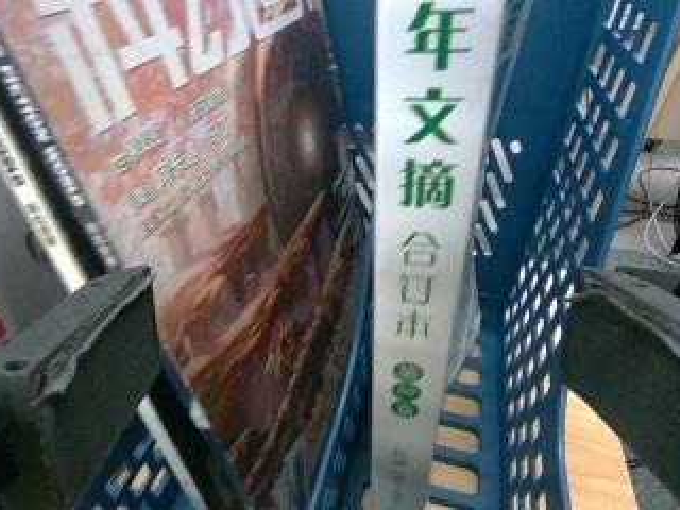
> the depth at the spot at pixel (345, 438)?
a) 23.8 cm b) 91.9 cm c) 12.1 cm d) 46.7 cm
a)
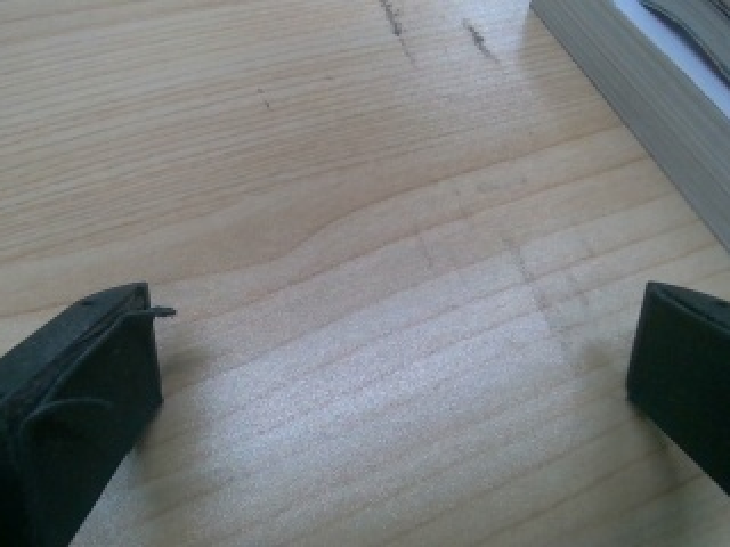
> the depth at the spot at pixel (644, 254)?
a) 11.4 cm b) 17.3 cm
a)
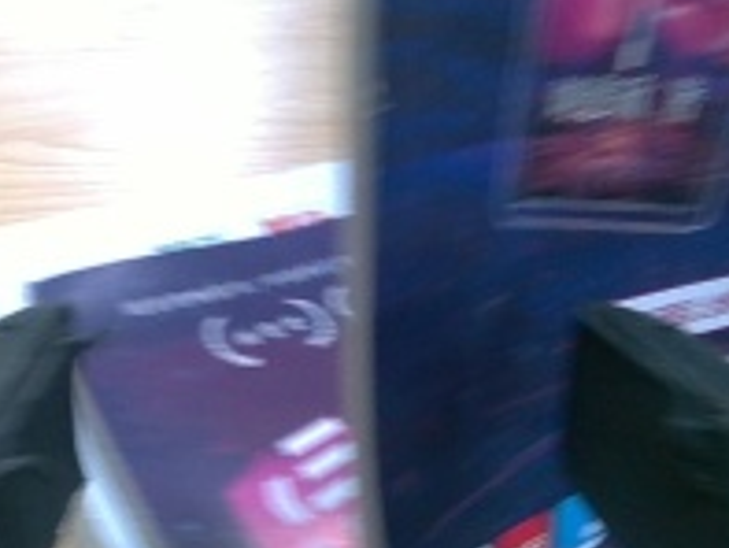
> the depth at the spot at pixel (35, 309)?
a) 14.8 cm b) 9.8 cm
b)
